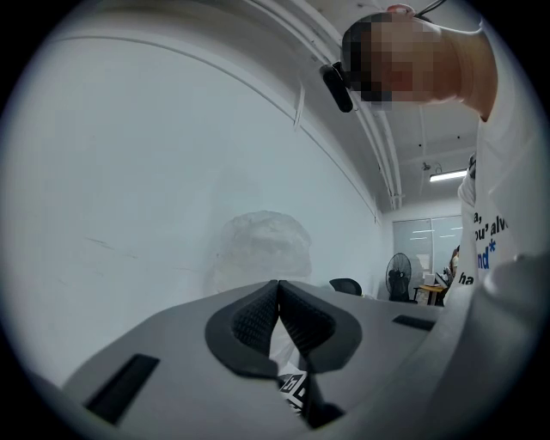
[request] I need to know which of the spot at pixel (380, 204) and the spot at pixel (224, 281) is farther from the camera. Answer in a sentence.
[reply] Comparing the spot at pixel (380, 204) with the spot at pixel (224, 281), the object at greater depth is the spot at pixel (380, 204).
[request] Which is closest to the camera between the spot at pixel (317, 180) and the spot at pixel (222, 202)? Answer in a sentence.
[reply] Weighing the spot at pixel (317, 180) against the spot at pixel (222, 202) for camera distance, the nearer is the spot at pixel (222, 202).
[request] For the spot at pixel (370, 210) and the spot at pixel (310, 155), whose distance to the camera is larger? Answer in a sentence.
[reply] From the camera's viewpoint, the farther of the spot at pixel (370, 210) and the spot at pixel (310, 155) is the spot at pixel (370, 210).
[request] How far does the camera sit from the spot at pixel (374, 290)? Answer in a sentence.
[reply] In this image, the depth of the spot at pixel (374, 290) is roughly 198.6 cm.
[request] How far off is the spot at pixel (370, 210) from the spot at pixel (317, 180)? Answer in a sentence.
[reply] The straight-line distance between the spot at pixel (317, 180) and the spot at pixel (370, 210) is 173.1 cm.
